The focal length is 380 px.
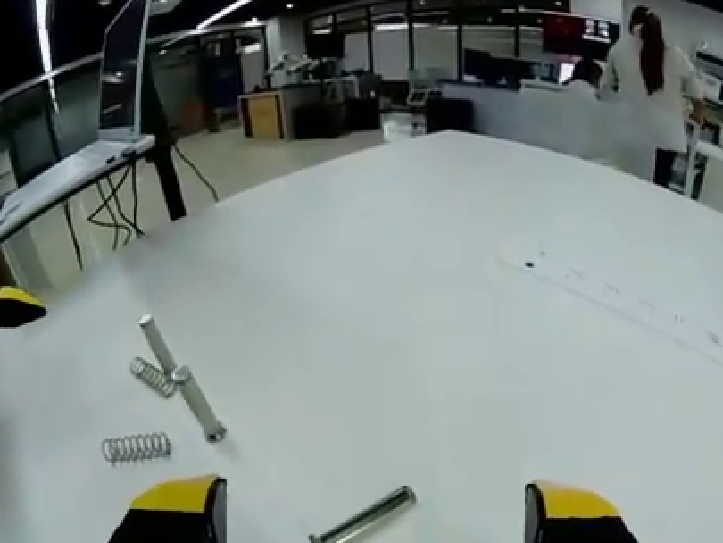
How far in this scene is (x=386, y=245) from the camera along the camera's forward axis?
0.422 m

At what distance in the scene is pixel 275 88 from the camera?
4.621 m

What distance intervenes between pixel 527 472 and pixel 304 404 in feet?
0.486

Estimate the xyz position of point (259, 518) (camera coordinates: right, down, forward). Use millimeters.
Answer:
(-57, 131, 167)

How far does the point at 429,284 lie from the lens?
0.349 metres

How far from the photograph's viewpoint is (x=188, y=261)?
43.3cm

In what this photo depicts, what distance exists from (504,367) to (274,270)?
251 mm

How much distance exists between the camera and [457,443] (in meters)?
0.202

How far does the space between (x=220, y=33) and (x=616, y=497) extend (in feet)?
21.932

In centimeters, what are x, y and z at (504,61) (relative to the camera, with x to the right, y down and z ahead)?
(174.0, -269.8, 400.0)

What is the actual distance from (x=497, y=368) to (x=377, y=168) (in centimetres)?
52.1

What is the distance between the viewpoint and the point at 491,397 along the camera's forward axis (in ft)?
0.755

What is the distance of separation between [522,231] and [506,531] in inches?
14.47

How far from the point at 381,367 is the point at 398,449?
7.0 cm

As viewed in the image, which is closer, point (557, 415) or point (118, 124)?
point (557, 415)

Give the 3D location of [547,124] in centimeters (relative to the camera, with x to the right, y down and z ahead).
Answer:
(55.4, -46.6, 99.6)

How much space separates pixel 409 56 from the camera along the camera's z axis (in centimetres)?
514.7

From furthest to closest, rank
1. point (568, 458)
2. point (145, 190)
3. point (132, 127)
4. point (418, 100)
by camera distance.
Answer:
point (418, 100) > point (145, 190) > point (132, 127) > point (568, 458)

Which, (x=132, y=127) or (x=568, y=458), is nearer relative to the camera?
(x=568, y=458)

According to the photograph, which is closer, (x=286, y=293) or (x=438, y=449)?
(x=438, y=449)

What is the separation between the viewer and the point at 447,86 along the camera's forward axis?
4156 millimetres

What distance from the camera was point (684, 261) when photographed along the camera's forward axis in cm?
37.4

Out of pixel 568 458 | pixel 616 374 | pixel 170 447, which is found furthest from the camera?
pixel 616 374
